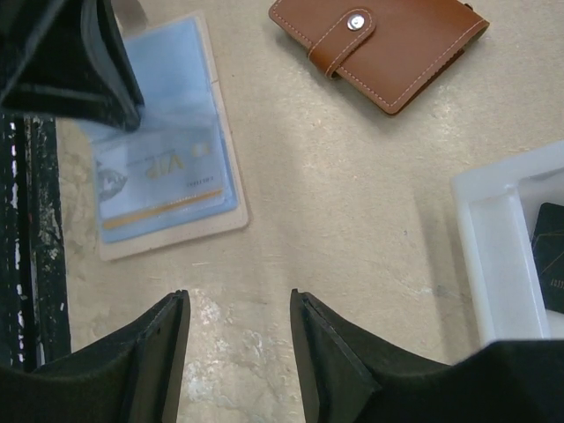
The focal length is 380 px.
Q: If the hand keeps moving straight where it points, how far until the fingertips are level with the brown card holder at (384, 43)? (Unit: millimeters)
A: 137 millimeters
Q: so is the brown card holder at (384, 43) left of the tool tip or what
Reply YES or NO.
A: NO
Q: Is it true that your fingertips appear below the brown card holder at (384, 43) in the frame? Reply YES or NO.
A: YES
